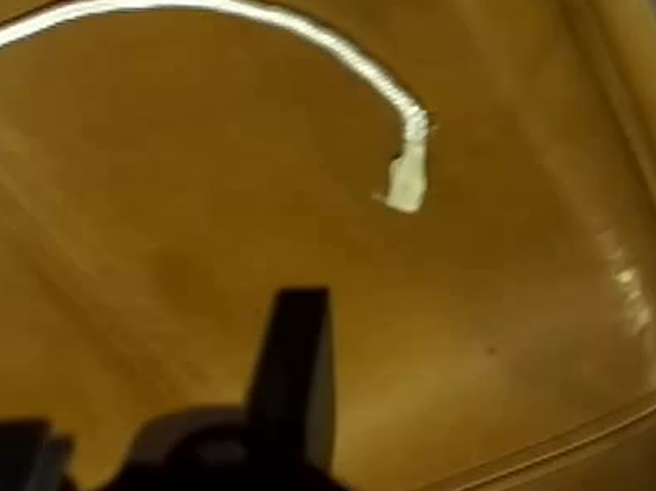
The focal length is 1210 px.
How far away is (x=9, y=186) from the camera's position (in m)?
0.446

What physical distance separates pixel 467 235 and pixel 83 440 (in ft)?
0.596

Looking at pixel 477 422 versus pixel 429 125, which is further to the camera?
pixel 477 422

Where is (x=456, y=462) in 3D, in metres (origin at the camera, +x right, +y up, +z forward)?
(0.055, -0.092, 0.513)

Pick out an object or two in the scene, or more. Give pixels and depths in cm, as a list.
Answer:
- seat [485, 270]: 47.0 cm

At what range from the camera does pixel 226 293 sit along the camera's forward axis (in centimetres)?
47.5

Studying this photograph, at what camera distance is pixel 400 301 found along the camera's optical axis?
0.479 meters

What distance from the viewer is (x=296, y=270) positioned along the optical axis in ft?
1.542

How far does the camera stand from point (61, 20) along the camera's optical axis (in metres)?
0.410

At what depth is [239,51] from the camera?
0.418m

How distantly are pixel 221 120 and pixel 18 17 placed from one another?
0.247 ft

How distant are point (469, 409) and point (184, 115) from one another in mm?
173

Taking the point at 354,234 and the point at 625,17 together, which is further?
the point at 354,234

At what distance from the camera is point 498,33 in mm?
416

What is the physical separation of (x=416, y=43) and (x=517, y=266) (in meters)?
0.104

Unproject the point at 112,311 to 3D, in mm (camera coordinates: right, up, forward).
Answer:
(-82, -25, 478)

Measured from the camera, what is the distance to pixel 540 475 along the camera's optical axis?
0.497 metres
